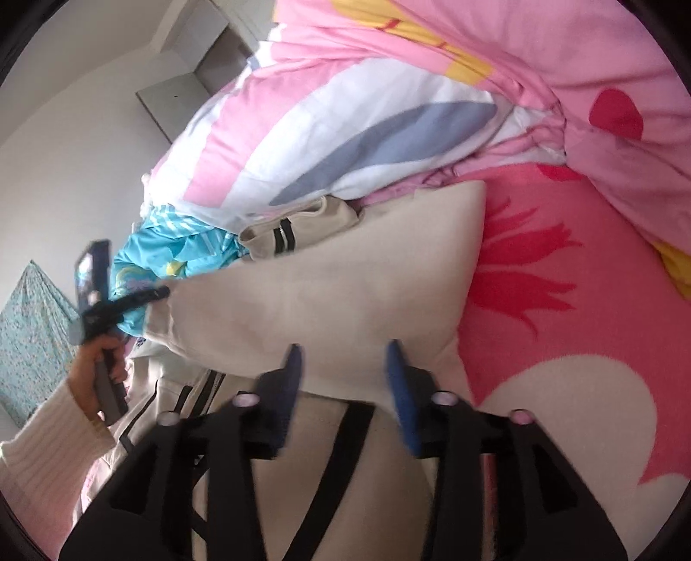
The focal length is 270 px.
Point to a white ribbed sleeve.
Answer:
[39, 436]

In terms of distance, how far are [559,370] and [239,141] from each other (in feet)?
1.045

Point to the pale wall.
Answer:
(65, 151)

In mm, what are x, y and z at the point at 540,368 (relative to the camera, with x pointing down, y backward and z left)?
(40, -97, -94)

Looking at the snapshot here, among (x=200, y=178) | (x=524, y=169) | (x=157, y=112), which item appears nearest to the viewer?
(x=524, y=169)

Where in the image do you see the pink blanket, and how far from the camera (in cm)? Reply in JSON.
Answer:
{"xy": [562, 302], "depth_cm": 11.0}

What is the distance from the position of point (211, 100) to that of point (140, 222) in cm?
38.1

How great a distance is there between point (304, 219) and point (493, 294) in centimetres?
25.7

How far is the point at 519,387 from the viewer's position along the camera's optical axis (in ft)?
0.320

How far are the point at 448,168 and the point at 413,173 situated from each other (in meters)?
0.048

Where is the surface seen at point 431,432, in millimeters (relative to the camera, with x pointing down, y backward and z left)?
(43, -65, -25)

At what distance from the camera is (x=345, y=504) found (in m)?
0.084

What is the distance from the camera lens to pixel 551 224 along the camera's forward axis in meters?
0.146

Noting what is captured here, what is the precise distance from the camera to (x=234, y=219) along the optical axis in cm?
36.2

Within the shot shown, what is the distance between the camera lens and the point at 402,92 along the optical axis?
172 mm

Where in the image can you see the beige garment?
[328,298]

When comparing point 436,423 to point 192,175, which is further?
point 192,175

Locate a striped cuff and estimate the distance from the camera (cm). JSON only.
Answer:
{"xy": [281, 235], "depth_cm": 36.2}

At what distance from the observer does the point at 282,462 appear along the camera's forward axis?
11.3cm

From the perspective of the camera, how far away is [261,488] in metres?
0.104

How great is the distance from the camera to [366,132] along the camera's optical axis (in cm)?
20.6

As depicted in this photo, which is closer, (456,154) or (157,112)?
(456,154)
